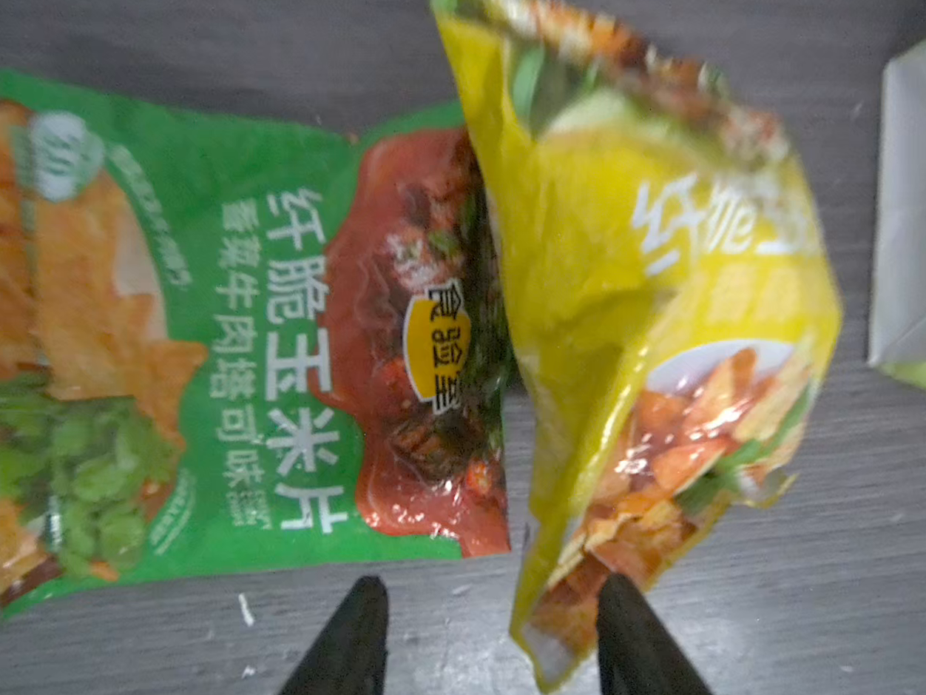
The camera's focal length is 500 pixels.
**Question:** gripper to the green packet at pixel x=241, y=313 move?? left right up down fwd back
Answer in metres. A rough figure will do. Reply in plain English.
**Answer:** 0.06 m left, 0.03 m up and 0.05 m forward from the fingertips.

**Question:** Current distance from fingertips to the yellow packet at pixel x=665, y=270, in metres? A rough figure will do. Tell me briefly.
**Answer:** Approximately 0.07 m.

